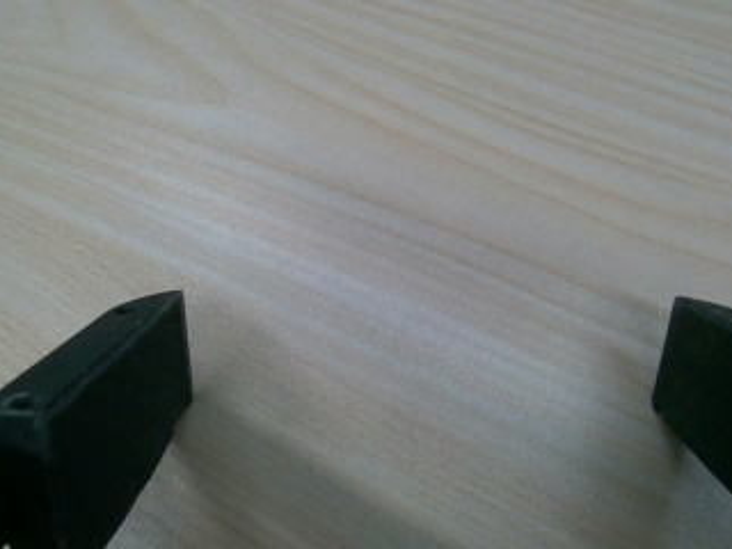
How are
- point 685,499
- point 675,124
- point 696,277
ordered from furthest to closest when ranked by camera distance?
point 675,124 > point 696,277 > point 685,499

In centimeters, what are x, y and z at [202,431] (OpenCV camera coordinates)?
(-3.1, 3.0, 9.5)

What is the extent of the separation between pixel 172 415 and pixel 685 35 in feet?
0.56

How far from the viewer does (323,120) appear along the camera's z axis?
132 mm

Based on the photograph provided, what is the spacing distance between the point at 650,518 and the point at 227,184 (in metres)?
0.11

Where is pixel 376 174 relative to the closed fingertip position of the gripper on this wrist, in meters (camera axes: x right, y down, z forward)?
(-0.008, -0.031, 0.011)

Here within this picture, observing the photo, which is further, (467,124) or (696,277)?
(467,124)

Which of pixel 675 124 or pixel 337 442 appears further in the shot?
pixel 675 124

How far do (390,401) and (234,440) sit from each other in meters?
0.03

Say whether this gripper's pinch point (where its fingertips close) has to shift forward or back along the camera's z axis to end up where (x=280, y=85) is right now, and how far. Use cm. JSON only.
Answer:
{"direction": "forward", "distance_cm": 2.6}

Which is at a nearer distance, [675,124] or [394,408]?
[394,408]

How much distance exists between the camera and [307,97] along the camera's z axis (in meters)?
0.14

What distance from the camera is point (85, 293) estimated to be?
0.356 feet

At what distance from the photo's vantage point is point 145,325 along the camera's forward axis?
0.230ft

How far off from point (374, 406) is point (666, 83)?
121 mm

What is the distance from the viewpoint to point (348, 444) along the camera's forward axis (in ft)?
0.31

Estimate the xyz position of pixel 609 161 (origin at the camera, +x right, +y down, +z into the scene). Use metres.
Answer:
(0.062, -0.029, 0.125)

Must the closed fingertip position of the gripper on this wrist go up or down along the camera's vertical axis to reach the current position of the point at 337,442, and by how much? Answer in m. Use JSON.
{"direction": "down", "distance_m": 0.025}

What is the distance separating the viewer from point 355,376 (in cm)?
10.0

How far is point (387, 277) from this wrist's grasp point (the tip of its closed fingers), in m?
0.008

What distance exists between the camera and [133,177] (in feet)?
0.40

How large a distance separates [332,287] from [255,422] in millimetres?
32

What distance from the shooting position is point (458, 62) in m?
0.14

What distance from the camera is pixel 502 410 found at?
96 millimetres

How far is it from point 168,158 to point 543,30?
11.4 cm

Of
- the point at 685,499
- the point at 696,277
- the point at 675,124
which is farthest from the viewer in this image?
the point at 675,124

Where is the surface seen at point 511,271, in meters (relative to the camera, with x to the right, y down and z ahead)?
(0.032, -0.001, 0.110)
